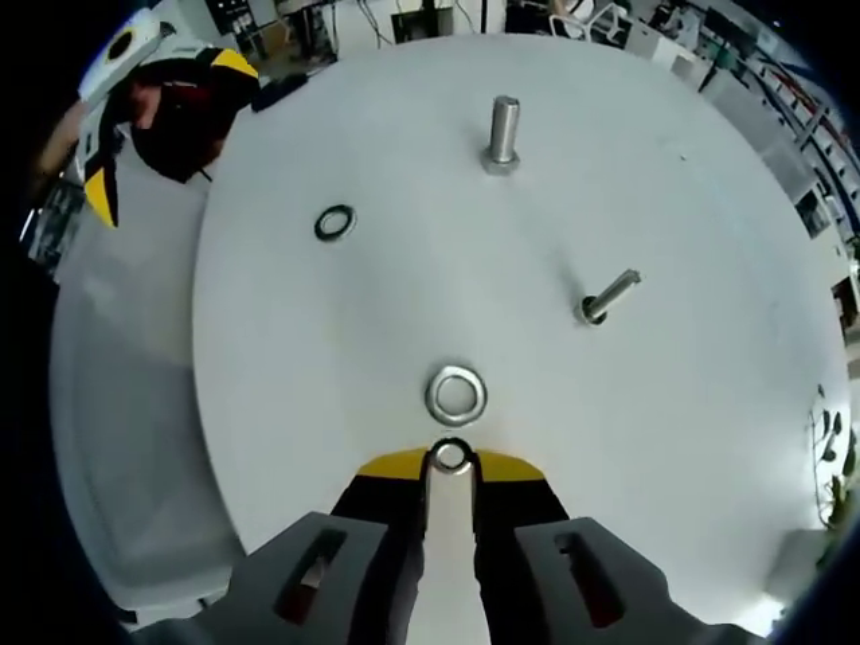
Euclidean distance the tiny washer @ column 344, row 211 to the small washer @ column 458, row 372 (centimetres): 15.1
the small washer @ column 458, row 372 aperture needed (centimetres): 3.5
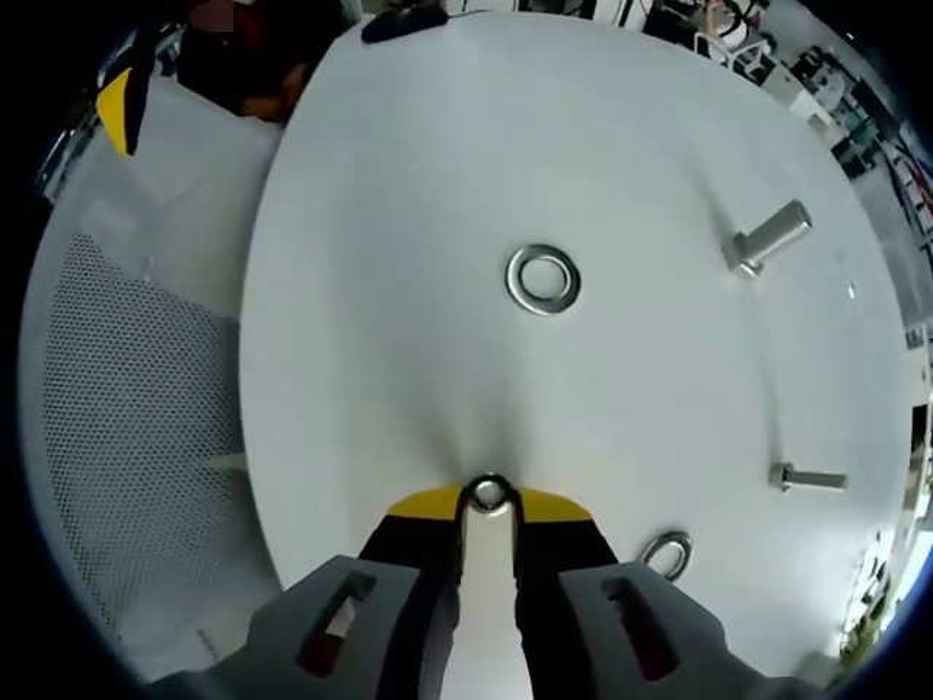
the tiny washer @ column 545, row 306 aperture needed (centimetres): 3.5
